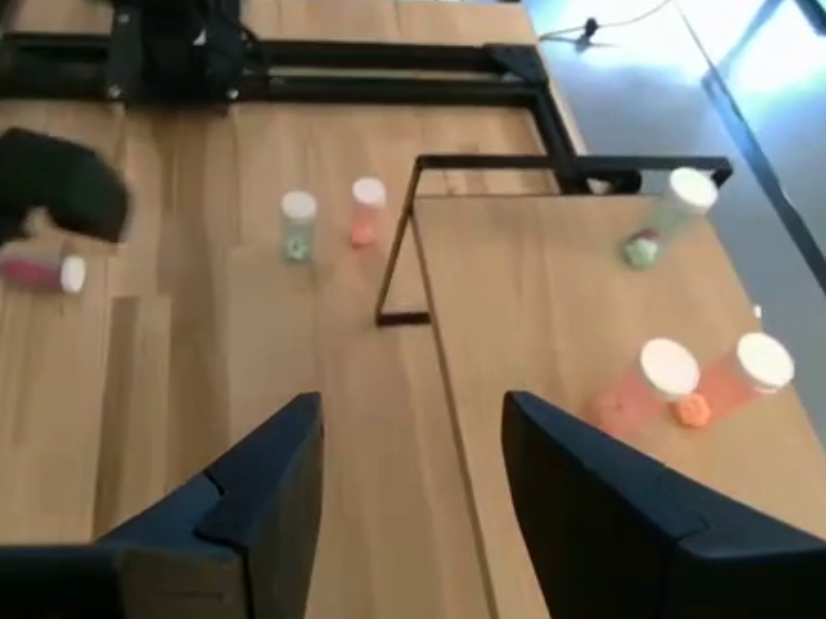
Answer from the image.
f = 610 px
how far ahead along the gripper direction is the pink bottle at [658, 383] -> 5.3 inches
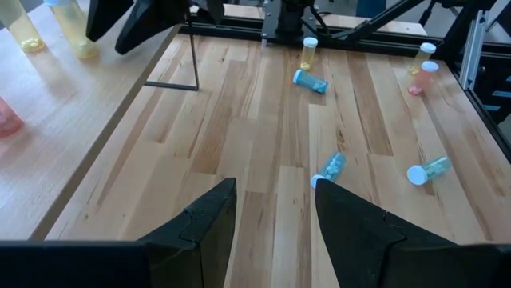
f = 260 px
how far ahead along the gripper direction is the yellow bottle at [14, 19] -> 7.7 inches
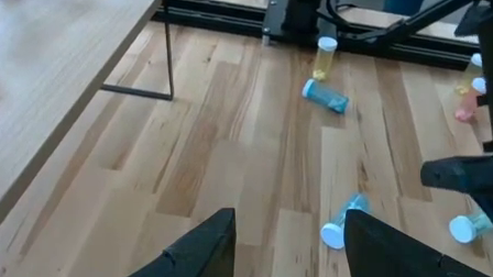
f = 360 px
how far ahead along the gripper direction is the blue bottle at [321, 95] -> 16.0 inches
